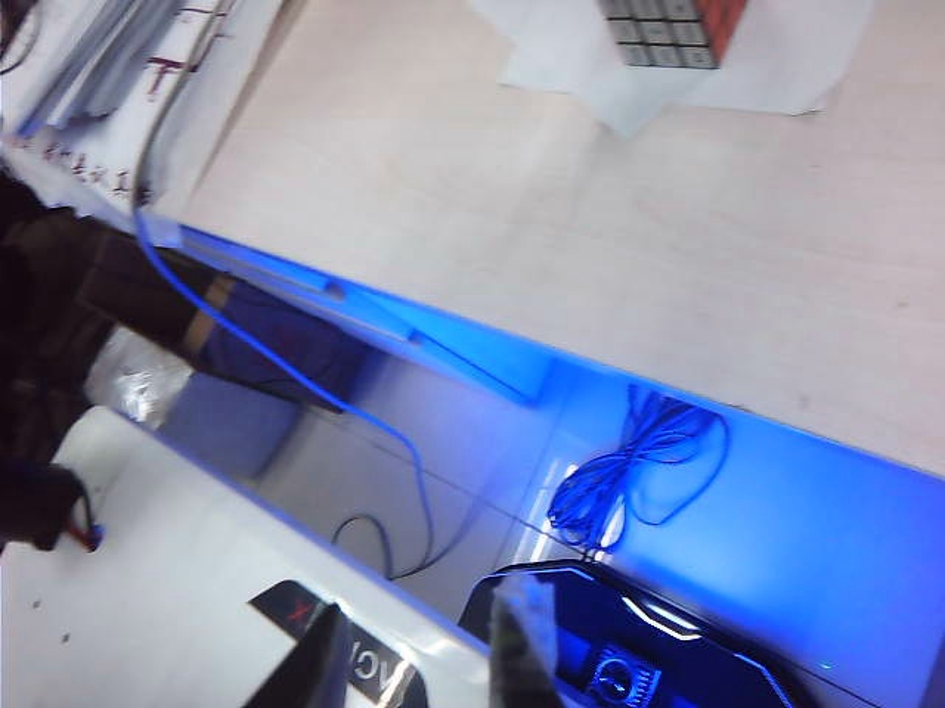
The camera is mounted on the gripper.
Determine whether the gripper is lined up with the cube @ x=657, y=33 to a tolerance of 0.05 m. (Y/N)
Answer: N
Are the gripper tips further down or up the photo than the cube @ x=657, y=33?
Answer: down
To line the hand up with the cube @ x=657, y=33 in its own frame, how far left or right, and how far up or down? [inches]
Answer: right 3.8 in, then up 1.5 in
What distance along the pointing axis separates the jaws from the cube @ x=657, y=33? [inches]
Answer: 13.4 in
